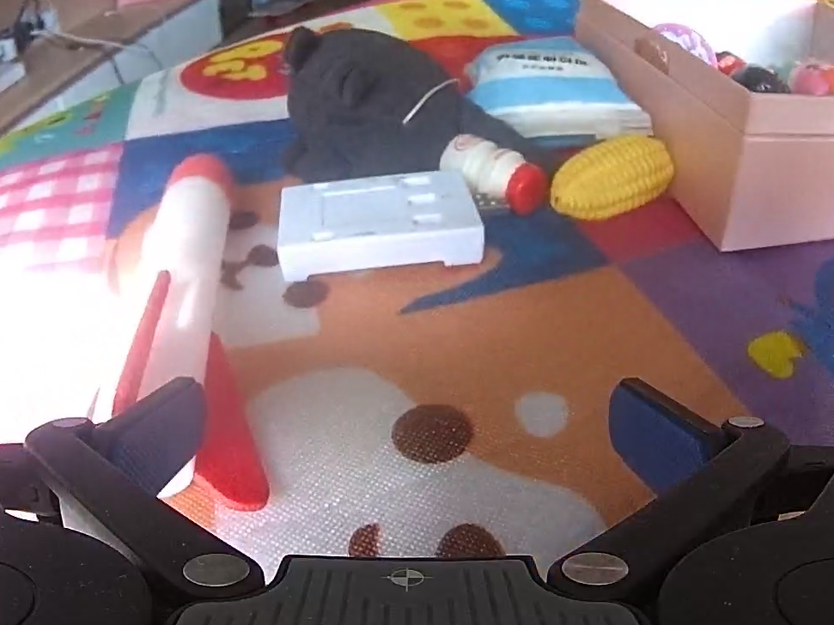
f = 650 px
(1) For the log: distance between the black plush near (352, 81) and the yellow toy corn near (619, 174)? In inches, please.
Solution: 4.5 inches
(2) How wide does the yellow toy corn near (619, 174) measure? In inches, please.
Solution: 1.2 inches
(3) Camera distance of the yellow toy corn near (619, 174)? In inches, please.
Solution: 9.8 inches
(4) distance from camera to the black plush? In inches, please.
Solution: 9.9 inches
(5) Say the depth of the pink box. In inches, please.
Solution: 8.5 inches
